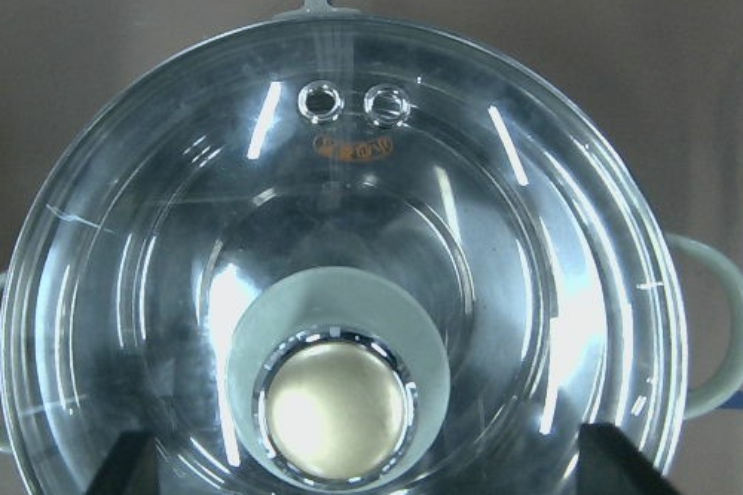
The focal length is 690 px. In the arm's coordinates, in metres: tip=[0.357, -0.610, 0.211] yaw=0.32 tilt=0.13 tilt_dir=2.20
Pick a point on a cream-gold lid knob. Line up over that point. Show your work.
Cream-gold lid knob: at (336, 412)
Where the gripper would land: (360, 415)
Error right in the image: about -0.007 m
Error up in the image: about 0.001 m
Image right, in the arm's axes = (cos(yaw), sin(yaw)) = (cos(0.32), sin(0.32)) = (0.949, 0.315)
Image up, in the arm's axes = (-sin(yaw), cos(yaw)) = (-0.315, 0.949)
Move = error right * image right + error up * image up = -0.007 * (0.949, 0.315) + 0.001 * (-0.315, 0.949) = (-0.007, -0.001) m
Goal = tip + move = (0.357, -0.610) + (-0.007, -0.001) = (0.350, -0.611) m
Distance to move = sqrt((-0.007)^2 + (-0.001)^2) = 0.007 m
Lined up before the move (within 0.02 m)? 0.007 < 0.02, so yes
